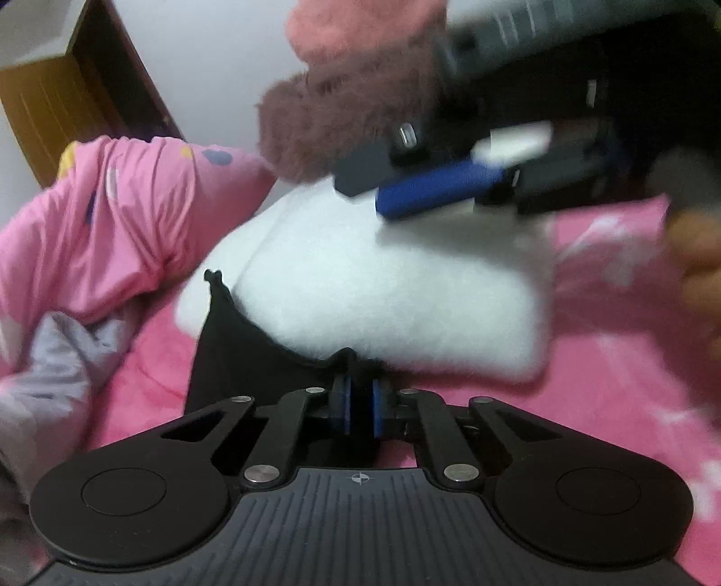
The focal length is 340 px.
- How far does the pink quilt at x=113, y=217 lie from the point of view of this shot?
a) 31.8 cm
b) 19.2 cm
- a
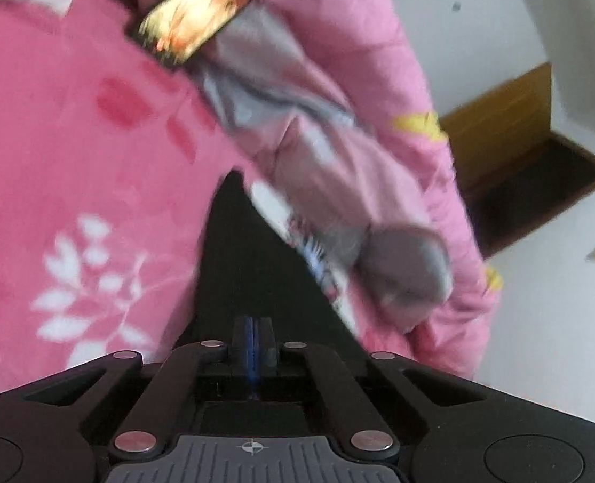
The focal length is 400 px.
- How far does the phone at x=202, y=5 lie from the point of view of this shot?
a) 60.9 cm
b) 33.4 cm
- b
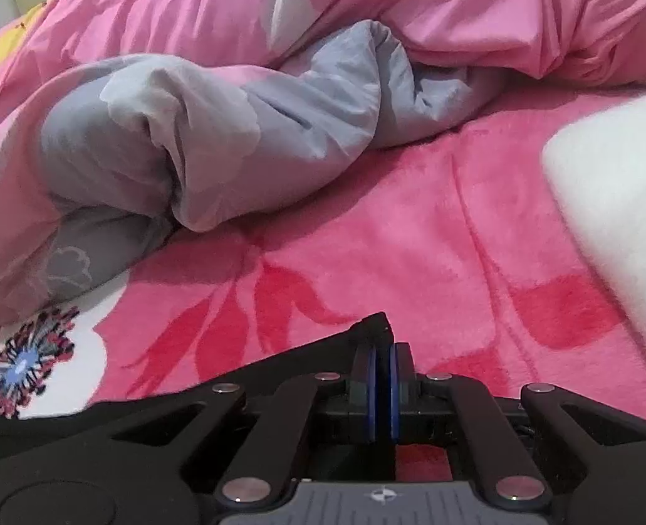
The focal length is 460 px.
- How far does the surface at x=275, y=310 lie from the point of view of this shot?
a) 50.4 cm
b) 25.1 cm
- b
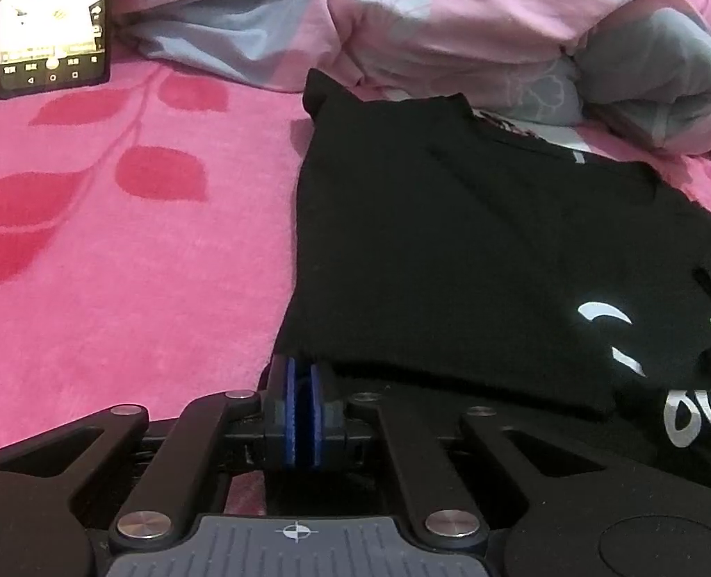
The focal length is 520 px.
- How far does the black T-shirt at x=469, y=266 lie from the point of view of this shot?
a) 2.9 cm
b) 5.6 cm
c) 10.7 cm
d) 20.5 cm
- d
